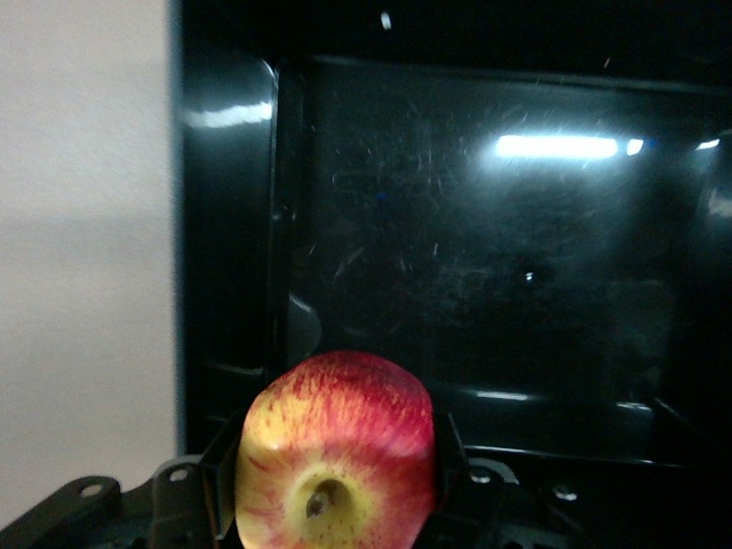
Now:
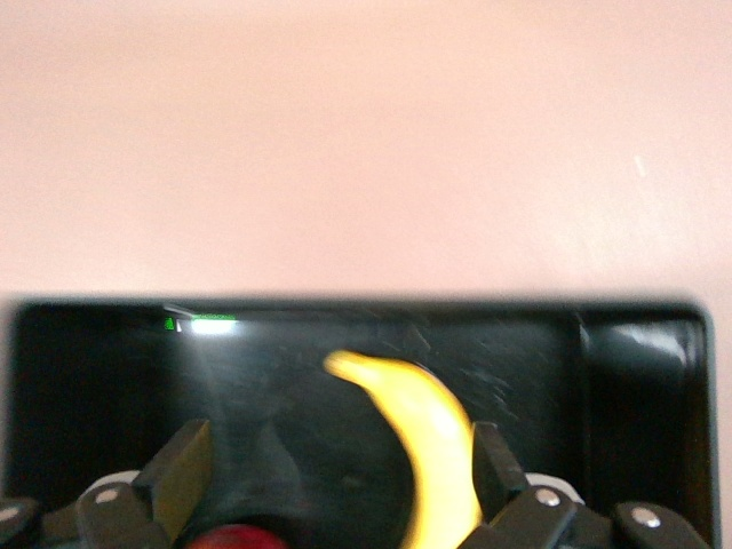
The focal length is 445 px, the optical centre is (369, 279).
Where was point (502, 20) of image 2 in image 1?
out of view
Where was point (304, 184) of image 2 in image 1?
out of view
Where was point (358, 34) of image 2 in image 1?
out of view
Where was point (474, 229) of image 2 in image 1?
out of view
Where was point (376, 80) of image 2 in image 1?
out of view
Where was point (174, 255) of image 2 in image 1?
out of view
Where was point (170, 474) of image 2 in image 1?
on the gripper
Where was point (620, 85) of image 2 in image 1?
out of view
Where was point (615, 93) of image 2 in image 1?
out of view
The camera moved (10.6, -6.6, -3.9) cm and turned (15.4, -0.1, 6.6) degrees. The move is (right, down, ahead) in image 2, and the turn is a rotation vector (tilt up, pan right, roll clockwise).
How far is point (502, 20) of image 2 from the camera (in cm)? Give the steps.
In image 1: out of view, so can't triangulate
Depth: about 30.2 cm
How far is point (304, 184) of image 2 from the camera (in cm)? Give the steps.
In image 1: out of view, so can't triangulate
Depth: about 29.9 cm
